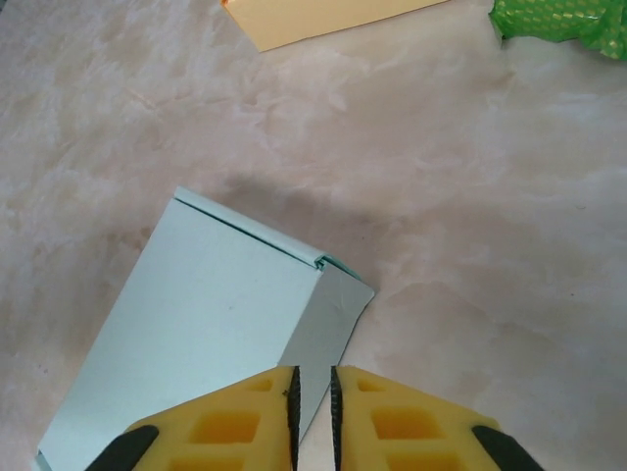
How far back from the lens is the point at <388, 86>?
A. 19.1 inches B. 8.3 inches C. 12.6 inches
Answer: B. 8.3 inches
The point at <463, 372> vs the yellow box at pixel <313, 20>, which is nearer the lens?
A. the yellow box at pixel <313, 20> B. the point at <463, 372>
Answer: B. the point at <463, 372>
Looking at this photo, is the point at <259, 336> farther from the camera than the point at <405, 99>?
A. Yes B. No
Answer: B. No
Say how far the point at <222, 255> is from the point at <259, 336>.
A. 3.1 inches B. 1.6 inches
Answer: B. 1.6 inches
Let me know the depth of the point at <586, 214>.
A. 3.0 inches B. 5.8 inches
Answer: B. 5.8 inches
